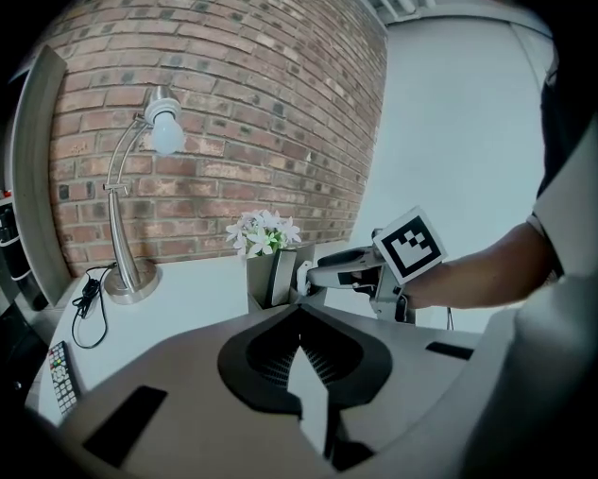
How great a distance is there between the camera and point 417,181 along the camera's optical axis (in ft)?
2.086

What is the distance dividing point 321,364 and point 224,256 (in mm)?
483

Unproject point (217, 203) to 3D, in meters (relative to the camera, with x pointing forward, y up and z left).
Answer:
(0.390, 0.108, 0.246)

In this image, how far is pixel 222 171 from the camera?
0.360 meters

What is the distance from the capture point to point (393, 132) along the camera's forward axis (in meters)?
0.668

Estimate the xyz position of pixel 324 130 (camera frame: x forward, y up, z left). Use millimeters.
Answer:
(503, 452, -107)

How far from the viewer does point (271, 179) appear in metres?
0.467

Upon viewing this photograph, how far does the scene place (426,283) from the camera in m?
0.139

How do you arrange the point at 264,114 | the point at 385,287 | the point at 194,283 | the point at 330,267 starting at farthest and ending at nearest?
the point at 264,114, the point at 194,283, the point at 330,267, the point at 385,287

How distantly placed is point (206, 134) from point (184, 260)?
380 mm

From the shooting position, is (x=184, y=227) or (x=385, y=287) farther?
(x=184, y=227)

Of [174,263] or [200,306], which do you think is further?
[174,263]

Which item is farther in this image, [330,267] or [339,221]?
[339,221]

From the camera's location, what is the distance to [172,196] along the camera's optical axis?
0.300m

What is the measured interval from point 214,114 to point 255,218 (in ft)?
1.035

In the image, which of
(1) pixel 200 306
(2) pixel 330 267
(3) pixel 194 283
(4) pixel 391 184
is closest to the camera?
(2) pixel 330 267

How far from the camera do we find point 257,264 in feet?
0.700

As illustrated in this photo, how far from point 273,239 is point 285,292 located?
128mm

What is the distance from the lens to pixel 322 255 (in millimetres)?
659

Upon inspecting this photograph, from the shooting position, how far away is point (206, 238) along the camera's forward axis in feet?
1.337

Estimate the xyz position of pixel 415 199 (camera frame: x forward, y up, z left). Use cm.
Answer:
(66.0, 22.1, -65.4)

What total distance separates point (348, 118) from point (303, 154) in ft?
1.118

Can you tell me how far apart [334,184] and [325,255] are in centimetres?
35.4
